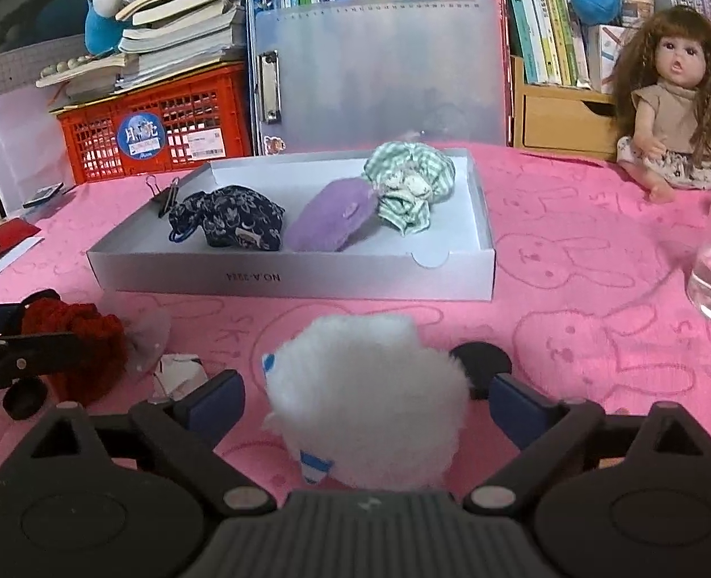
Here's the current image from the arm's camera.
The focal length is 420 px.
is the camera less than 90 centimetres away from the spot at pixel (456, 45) yes
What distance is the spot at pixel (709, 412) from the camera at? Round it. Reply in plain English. The camera is separated from the spot at pixel (709, 412) by 15 centimetres.
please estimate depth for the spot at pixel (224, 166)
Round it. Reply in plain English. The distance between the lens and the spot at pixel (224, 166) is 47 centimetres.
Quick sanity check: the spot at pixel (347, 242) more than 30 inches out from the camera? no
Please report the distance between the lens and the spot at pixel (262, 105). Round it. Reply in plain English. The spot at pixel (262, 105) lies at roughly 51 centimetres from the camera.
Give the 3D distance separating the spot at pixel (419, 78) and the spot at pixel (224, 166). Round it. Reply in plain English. A string stretched from the spot at pixel (419, 78) to the spot at pixel (224, 166) would measure 27 centimetres.
